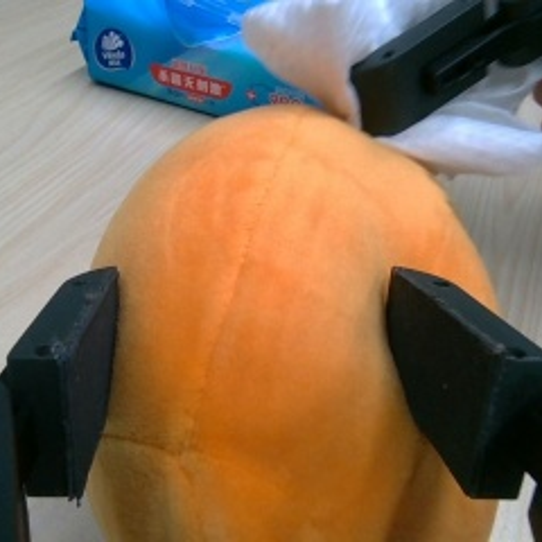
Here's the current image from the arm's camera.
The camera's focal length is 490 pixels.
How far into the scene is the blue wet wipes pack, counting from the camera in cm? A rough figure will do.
31 cm
